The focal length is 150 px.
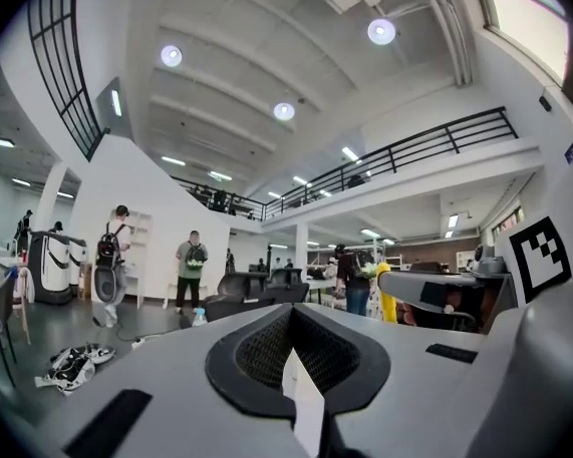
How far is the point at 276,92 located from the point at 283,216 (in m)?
3.821

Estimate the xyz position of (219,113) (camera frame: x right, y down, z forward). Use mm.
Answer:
(-2213, -3794, 4036)

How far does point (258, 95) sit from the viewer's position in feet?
11.989

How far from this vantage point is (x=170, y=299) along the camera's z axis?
2.669 m

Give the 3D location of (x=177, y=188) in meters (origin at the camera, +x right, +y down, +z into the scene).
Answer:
(-2.561, -0.942, 3.051)

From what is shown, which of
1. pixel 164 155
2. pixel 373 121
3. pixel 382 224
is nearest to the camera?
pixel 373 121

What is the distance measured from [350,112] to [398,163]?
7.481 feet

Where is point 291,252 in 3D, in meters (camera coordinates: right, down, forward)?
(0.226, 1.045, 6.777)

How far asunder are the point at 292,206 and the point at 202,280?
338.6 cm

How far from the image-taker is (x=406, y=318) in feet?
0.444

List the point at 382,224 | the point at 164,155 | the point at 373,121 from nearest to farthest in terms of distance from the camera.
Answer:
the point at 373,121 → the point at 382,224 → the point at 164,155

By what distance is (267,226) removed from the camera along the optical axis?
17.481 ft

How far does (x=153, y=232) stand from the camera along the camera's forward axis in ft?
8.616

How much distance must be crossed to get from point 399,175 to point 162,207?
4.850 metres

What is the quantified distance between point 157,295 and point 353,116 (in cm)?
660.2

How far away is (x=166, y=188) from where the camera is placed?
2.877 m

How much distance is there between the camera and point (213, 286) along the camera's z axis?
3.254 m

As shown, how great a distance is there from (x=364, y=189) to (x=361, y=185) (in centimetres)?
11.9

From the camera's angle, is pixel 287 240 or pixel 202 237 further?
pixel 287 240

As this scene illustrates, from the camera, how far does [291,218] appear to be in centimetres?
442.2

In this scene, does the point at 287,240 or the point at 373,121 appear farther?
the point at 287,240

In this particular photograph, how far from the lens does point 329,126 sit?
4040 millimetres

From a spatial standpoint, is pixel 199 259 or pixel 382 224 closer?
pixel 199 259
